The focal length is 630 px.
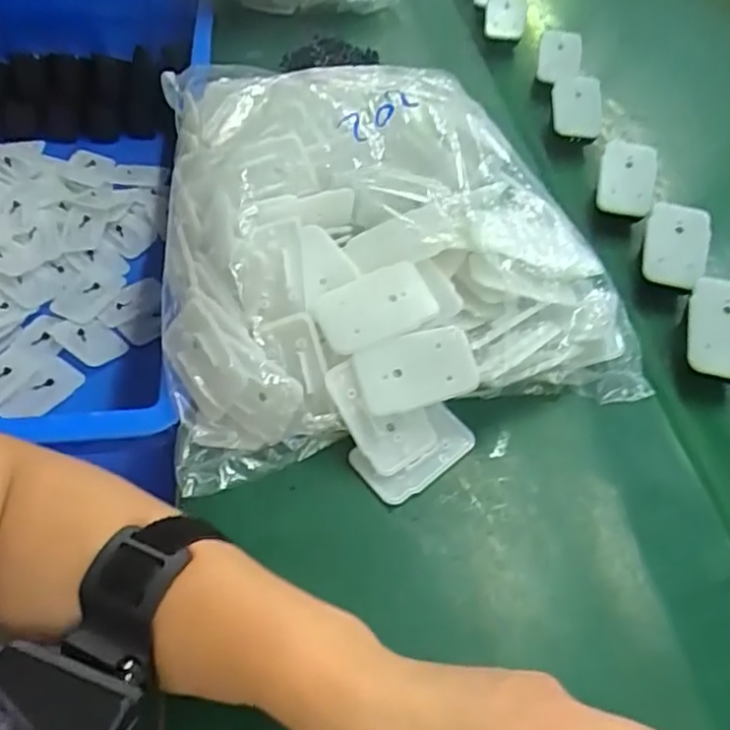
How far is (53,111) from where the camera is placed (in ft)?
2.29

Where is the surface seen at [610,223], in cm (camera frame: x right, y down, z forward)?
(19.6, -11.3, 50.1)

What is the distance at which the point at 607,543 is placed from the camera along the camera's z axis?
335 mm

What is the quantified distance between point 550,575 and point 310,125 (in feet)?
1.01

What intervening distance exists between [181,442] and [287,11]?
48.5 cm

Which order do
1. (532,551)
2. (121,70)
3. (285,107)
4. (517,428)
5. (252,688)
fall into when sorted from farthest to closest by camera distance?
(121,70) > (285,107) > (517,428) > (532,551) > (252,688)

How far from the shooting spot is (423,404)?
0.36m

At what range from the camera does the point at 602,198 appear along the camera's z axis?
479mm

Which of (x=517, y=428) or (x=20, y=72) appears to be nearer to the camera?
(x=517, y=428)

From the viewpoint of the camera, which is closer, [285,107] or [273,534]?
[273,534]

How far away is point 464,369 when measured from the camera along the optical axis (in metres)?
0.36

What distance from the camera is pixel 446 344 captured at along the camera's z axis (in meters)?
0.36

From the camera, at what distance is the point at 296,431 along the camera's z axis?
1.186ft

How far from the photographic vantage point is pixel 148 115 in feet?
2.21

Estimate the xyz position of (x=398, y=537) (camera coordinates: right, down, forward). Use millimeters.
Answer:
(18, 93, 338)

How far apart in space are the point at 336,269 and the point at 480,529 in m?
0.17

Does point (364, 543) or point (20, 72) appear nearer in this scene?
point (364, 543)

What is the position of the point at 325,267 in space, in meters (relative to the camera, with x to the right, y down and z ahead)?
(-0.025, -0.060, 0.387)

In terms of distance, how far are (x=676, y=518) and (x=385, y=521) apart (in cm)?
16.0

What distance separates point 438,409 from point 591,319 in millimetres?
107

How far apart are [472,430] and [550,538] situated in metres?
0.08

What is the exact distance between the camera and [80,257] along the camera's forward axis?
0.61 meters

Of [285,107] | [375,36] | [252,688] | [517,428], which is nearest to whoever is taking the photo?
[252,688]
